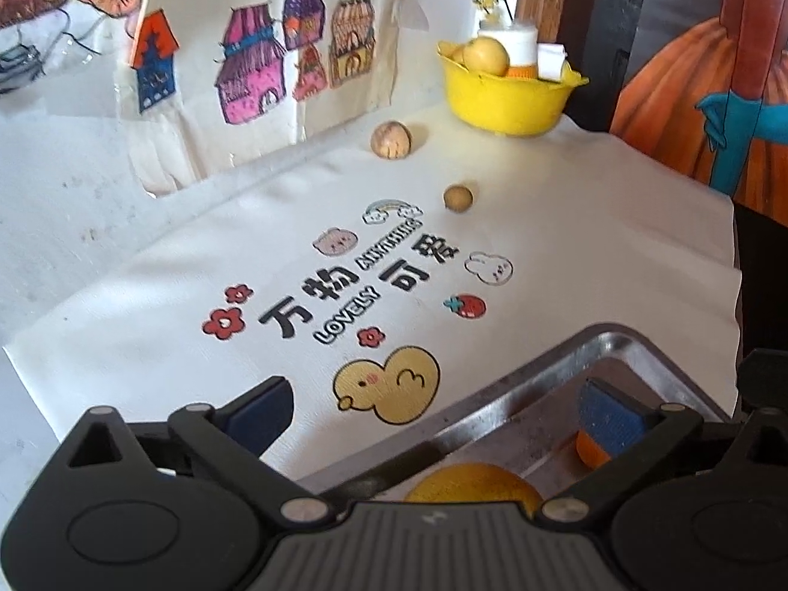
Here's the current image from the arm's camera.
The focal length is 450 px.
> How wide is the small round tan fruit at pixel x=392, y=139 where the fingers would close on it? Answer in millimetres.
48
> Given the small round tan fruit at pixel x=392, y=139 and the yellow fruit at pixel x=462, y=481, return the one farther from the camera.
small round tan fruit
